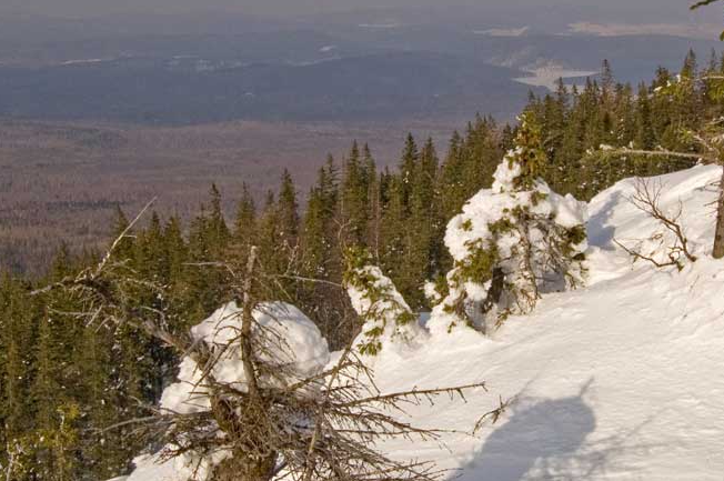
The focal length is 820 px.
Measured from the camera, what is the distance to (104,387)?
4627 cm

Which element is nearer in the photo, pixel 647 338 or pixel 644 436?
pixel 644 436

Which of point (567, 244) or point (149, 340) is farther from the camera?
point (149, 340)

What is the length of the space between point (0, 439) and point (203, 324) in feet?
148

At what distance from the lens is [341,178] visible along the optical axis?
258 feet

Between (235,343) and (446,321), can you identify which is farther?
(446,321)

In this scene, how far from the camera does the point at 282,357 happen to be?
27.7 feet

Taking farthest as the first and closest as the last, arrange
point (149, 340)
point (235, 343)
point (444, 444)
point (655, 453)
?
point (149, 340) → point (444, 444) → point (655, 453) → point (235, 343)

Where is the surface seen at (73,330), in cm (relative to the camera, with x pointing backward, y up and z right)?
(-4827, -492, -1590)

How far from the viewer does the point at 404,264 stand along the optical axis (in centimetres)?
5437

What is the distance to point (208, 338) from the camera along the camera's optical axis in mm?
7711

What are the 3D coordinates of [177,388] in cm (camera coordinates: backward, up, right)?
(-880, -150, -187)

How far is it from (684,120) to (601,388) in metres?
52.9

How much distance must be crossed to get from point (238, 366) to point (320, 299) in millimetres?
45351

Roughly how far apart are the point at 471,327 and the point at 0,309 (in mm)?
43774

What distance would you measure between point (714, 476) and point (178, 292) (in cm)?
821

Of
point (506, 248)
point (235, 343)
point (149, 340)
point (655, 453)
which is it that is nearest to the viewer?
point (235, 343)

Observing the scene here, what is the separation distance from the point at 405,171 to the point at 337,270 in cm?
1536

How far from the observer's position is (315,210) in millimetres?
64069

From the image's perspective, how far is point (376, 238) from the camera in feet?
216

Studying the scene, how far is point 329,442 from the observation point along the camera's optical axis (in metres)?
6.84

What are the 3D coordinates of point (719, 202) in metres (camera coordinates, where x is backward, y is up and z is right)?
(-16.77, 0.78, 7.58)

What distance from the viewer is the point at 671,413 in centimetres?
1368
